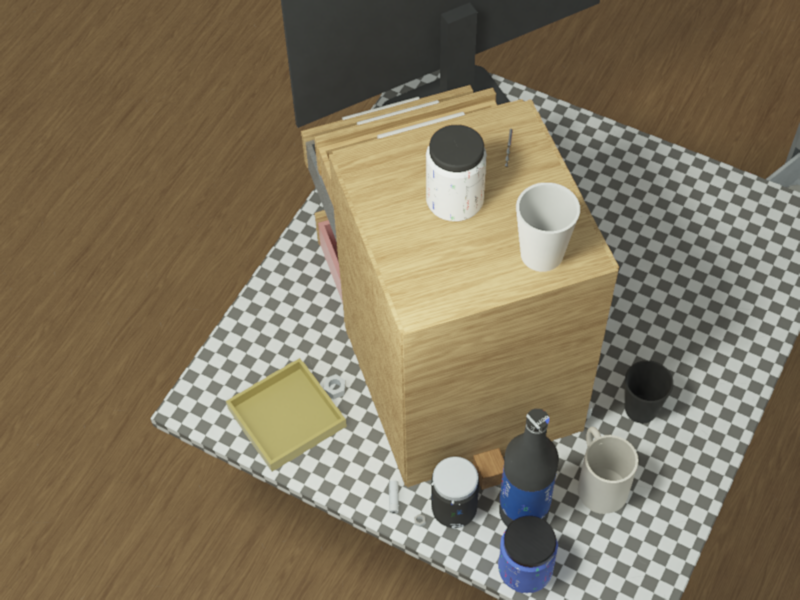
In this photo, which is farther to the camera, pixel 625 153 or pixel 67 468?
pixel 67 468

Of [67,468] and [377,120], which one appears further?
[67,468]

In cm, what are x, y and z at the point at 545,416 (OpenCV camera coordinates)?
(19.4, 15.6, 181.7)

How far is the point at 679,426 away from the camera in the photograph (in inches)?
84.36

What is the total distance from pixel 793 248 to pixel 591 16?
1.62m

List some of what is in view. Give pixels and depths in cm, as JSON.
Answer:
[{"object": "cube", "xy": [489, 468], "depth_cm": 206.3}, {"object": "mug", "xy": [609, 466], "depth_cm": 209.2}]

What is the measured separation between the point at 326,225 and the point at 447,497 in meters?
0.55

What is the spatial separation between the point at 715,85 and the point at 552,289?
6.814 feet

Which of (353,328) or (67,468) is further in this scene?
(67,468)

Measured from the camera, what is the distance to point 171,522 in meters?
2.98

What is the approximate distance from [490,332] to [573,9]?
869 millimetres

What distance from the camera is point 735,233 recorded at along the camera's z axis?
7.683 feet

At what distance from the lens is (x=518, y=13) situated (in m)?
2.35

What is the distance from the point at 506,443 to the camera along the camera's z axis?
81.99 inches

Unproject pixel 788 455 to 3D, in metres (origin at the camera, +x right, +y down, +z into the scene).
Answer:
(0.870, 0.348, 3.045)

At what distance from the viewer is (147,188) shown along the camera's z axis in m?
3.48

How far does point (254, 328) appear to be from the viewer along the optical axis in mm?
2252

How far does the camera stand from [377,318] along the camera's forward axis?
1867mm
